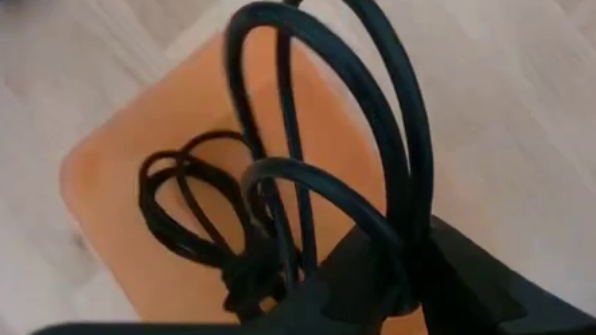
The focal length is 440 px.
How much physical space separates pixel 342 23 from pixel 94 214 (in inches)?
7.14

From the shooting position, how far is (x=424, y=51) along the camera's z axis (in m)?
0.220

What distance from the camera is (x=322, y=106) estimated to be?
0.765 feet

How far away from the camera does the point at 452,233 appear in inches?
3.55

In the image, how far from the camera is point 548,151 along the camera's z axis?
0.207 metres

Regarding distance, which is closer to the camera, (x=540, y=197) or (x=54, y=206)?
(x=540, y=197)

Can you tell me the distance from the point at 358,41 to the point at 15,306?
0.852 feet

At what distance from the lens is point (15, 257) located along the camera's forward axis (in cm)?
28.4

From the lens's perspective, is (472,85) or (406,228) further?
(472,85)

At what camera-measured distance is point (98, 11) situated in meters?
0.265

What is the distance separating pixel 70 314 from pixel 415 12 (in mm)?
265

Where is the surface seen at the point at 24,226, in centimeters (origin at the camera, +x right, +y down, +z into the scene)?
(-16.3, 3.6, 28.2)

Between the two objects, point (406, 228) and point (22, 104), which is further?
point (22, 104)

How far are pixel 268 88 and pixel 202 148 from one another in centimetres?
5.0

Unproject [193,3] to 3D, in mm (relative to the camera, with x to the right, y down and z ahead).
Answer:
(-58, -93, 250)

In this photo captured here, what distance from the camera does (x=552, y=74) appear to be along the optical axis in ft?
0.672

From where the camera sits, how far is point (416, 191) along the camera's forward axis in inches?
3.46
